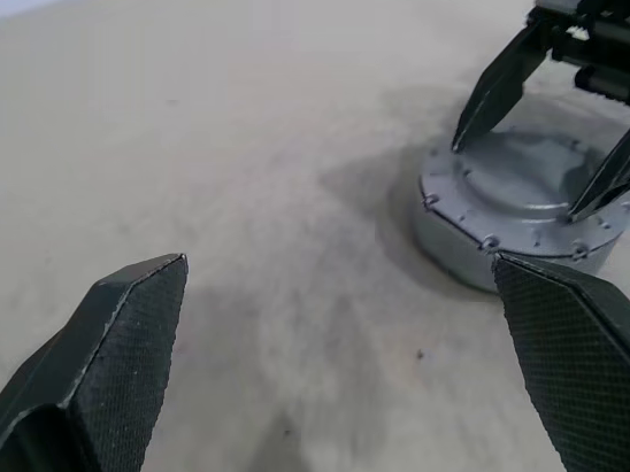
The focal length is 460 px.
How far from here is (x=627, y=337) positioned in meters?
0.065

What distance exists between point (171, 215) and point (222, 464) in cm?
14.4

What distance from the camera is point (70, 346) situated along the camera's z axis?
6.3 cm

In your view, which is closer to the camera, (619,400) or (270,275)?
(619,400)

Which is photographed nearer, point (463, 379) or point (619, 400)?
point (619, 400)

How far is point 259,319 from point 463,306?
0.299ft

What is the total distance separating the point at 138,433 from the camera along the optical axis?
7.3cm

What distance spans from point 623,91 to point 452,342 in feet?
0.448

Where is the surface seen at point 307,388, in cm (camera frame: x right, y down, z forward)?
(-0.3, 6.1, 18.1)

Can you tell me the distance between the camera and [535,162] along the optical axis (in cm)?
20.4

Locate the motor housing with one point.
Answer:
(462, 254)

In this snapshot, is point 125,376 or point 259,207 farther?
point 259,207

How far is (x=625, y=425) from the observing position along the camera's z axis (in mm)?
63

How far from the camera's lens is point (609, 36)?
19.8cm

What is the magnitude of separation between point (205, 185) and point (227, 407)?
0.143m

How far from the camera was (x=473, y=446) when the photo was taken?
0.534 feet

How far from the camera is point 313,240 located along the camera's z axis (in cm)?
23.5

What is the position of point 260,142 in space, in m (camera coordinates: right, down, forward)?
(-0.037, -0.062, 0.307)
